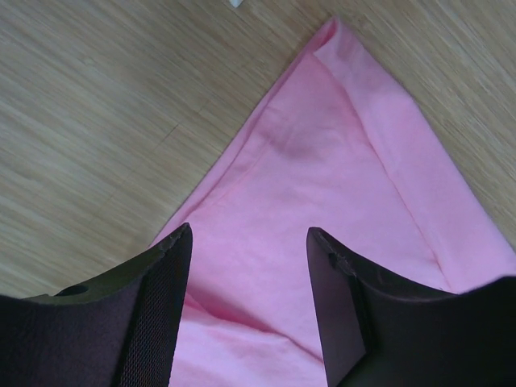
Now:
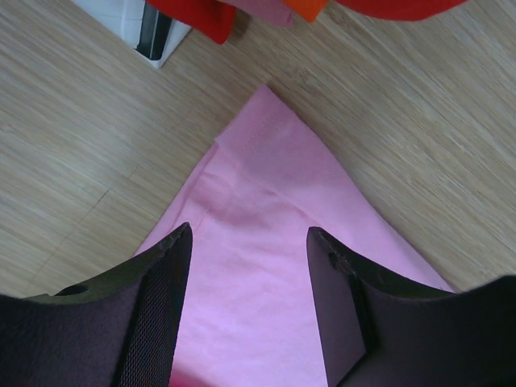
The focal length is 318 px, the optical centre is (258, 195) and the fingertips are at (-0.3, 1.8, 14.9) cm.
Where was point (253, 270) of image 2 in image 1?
[304, 203]
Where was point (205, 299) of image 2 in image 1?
[258, 231]
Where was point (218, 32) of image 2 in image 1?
out of view
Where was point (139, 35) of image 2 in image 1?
out of view
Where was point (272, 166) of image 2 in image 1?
[330, 102]
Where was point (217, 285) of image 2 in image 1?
[270, 217]
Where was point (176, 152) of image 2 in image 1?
[244, 89]
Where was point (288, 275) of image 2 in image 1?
[334, 207]
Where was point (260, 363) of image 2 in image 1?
[301, 294]
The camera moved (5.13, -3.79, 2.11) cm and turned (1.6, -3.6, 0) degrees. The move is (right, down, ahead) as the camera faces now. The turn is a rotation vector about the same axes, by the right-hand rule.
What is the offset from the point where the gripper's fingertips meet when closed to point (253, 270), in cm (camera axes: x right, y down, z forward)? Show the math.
Match in image 1: (304, 203)
Lens distortion: small
Without the rotation = (304, 203) rotated by (-1.6, 3.6, 0) degrees = (325, 212)
Shift in x = 325 - 253 = 72 px
Pixels from centre = 325 - 258 = 67 px
Depth = (focal length × move right - pixels from centre × move ahead) / shift = (318 × 5.13 - 67 × 2.11) / 72 = (1631.34 - 141.37) / 72 = 1489.97 / 72 = 20.7 cm
Right of the camera = (x - centre x) × depth / focal length = (253 - 258) × 20.7 / 318 = -0.3 cm
Down from the camera = (y - centre y) × depth / focal length = (270 - 195) × 20.7 / 318 = 4.9 cm
From the fingertips = (right, down, depth) - fingertips = (-0.3, 4.9, 20.7) - (-0.3, 1.8, 14.9) = (0.0, 3.1, 5.8) cm
Would closing now pinch that exact spot? no
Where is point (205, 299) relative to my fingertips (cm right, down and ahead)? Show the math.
Match in image 1: (258, 231)
Lens distortion: small
Without the rotation = (258, 231) rotated by (-1.6, 3.6, 0) degrees = (278, 240)
Shift in x = 278 - 205 = 73 px
Pixels from centre = 278 - 258 = 20 px
Depth = (focal length × move right - pixels from centre × move ahead) / shift = (318 × 5.13 - 20 × 2.11) / 73 = (1631.34 - 42.2) / 73 = 1589.14 / 73 = 21.8 cm
Right of the camera = (x - centre x) × depth / focal length = (205 - 258) × 21.8 / 318 = -3.6 cm
Down from the camera = (y - centre y) × depth / focal length = (299 - 195) × 21.8 / 318 = 7.1 cm
From the fingertips = (right, down, depth) - fingertips = (-3.6, 7.1, 21.8) - (-0.3, 1.8, 14.9) = (-3.3, 5.3, 6.9) cm
Would closing now pinch that exact spot? no
